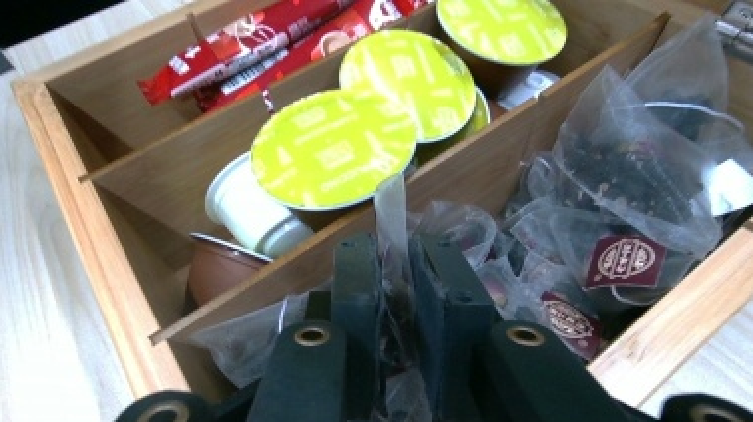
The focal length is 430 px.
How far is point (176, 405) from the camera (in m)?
0.057
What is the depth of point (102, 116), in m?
0.200
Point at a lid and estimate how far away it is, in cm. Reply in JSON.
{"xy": [399, 64], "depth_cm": 16.6}
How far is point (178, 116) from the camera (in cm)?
22.2
